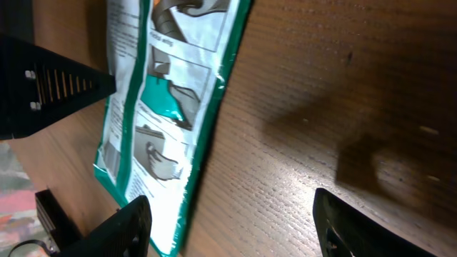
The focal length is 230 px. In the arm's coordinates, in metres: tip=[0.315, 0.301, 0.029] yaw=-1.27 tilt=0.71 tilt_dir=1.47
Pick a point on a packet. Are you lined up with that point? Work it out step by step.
Packet: at (173, 38)
Where the gripper would land if it went straight down: (271, 182)
Offset right in the image ≈ -0.072 m
Offset up in the image ≈ 0.082 m
Image right, in the arm's axes = (cos(yaw), sin(yaw)) = (cos(-1.27), sin(-1.27)) = (0.296, -0.955)
Image up, in the arm's axes = (-sin(yaw), cos(yaw)) = (0.955, 0.296)
Move = offset right × image right + offset up × image up = -0.072 × (0.296, -0.955) + 0.082 × (0.955, 0.296) = (0.057, 0.093) m
New position = tip + move = (0.315, 0.301) + (0.057, 0.093) = (0.372, 0.394) m
Length of the move = √(0.057² + 0.093²) = 0.109 m
Lined up (within 0.02 m)? 0.109 ≥ 0.02, so no
